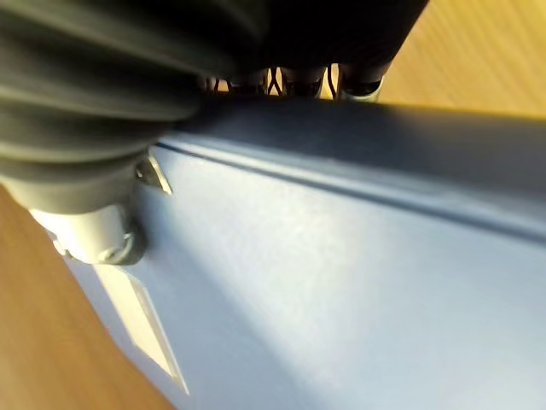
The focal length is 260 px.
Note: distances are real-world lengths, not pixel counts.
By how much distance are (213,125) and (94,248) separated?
5.7 centimetres

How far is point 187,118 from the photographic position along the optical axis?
6.6cm

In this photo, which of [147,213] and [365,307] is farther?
[147,213]

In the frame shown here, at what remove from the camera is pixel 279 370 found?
8.6cm

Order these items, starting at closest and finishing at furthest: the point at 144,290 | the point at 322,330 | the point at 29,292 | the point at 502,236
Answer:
the point at 502,236
the point at 322,330
the point at 144,290
the point at 29,292

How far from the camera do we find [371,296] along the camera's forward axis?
0.05m

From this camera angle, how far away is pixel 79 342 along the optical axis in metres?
0.38

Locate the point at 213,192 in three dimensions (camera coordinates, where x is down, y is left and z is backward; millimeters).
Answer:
(-5, 13, -63)

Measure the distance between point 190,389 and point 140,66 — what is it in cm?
18.2

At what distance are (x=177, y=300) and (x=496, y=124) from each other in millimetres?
113

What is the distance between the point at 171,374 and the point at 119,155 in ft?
0.54

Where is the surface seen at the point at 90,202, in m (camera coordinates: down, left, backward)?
(-0.003, 0.048, -0.071)

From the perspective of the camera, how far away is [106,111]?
0.05 m

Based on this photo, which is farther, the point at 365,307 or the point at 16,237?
the point at 16,237

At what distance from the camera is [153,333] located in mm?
147

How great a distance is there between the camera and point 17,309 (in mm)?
320

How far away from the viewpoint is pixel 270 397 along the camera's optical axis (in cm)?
10.2

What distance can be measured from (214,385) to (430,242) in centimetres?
13.2

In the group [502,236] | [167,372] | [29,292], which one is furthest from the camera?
[29,292]

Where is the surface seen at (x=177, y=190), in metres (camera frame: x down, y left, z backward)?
(-0.007, 0.024, -0.071)

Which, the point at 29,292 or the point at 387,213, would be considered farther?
the point at 29,292

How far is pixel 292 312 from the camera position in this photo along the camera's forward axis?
0.07 m

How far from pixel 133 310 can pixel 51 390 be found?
0.28 meters
